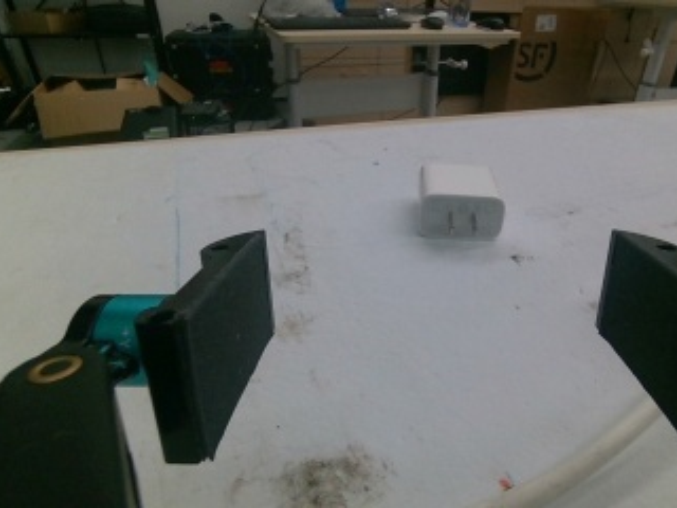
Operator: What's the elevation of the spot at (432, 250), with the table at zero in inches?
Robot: 0.0 in
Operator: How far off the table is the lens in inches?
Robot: 5.1 in
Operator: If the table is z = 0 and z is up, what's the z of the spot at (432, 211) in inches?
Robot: 0.7 in
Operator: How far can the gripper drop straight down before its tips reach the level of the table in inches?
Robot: 2.6 in
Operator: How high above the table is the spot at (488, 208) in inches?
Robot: 0.9 in
